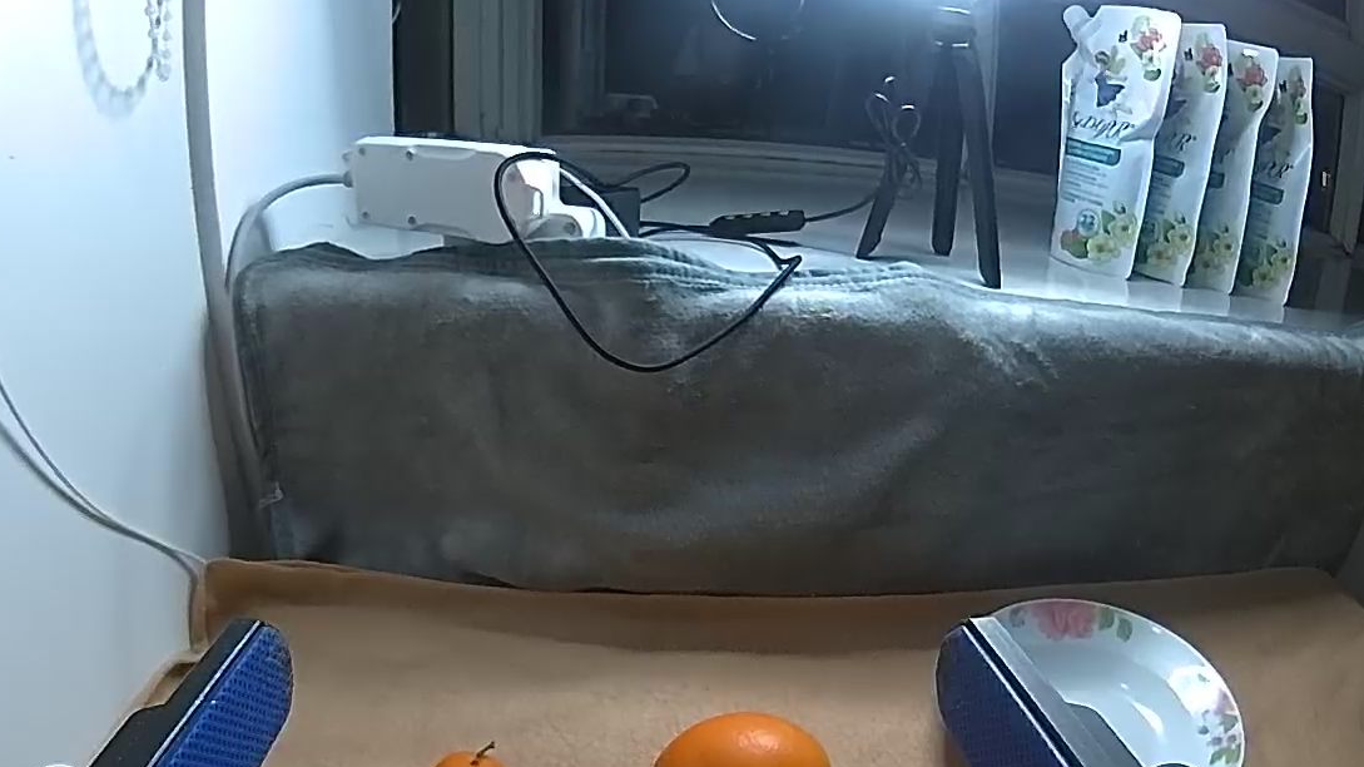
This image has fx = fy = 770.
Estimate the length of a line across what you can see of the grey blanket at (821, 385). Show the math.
Physical size ≈ 17.7 cm
Edge pixels: (812, 592), (827, 269)
Size in pixels = sqrt((827 - 812)^2 + (592 - 269)^2) = 323 px
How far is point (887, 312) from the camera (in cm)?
37.8
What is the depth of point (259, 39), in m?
0.408
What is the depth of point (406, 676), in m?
0.385
